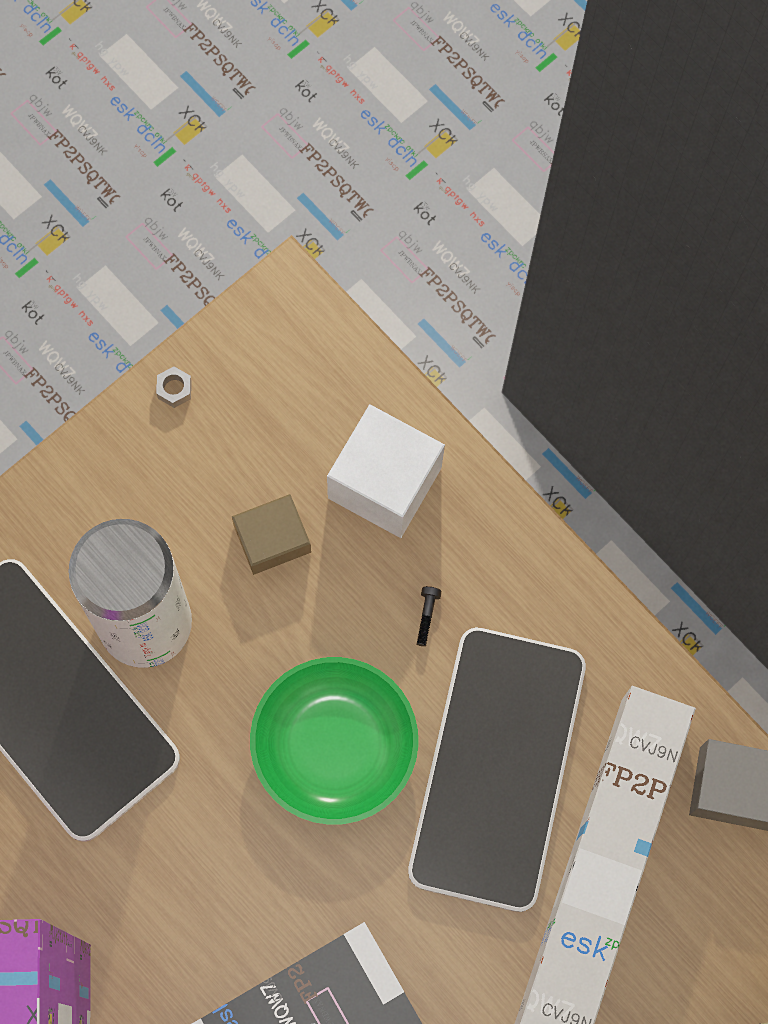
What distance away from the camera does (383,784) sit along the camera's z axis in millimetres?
1152

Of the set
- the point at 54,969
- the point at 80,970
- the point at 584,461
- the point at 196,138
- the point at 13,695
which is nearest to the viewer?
the point at 54,969

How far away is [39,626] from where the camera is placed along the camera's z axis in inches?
46.21

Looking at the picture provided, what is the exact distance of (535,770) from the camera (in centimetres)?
115.7

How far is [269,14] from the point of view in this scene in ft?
7.280

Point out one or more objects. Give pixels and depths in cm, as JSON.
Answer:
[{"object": "phone", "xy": [71, 715], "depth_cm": 116.1}, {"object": "bowl", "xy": [334, 740], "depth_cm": 116.4}]

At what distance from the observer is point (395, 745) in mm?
1160

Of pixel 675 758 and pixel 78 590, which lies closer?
pixel 78 590

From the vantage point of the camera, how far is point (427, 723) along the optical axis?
117.1 cm

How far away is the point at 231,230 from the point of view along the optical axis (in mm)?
2154

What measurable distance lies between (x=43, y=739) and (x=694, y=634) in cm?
102.0

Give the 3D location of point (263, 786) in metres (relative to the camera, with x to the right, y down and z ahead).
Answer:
(-0.066, 0.150, 1.142)

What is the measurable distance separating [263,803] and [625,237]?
603 millimetres

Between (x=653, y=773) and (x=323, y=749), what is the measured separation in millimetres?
183

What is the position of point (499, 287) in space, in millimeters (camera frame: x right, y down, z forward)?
(118, -230, 2142)

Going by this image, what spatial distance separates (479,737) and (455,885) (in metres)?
0.082

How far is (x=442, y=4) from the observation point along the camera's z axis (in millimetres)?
2225

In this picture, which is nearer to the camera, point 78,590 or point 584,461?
point 78,590
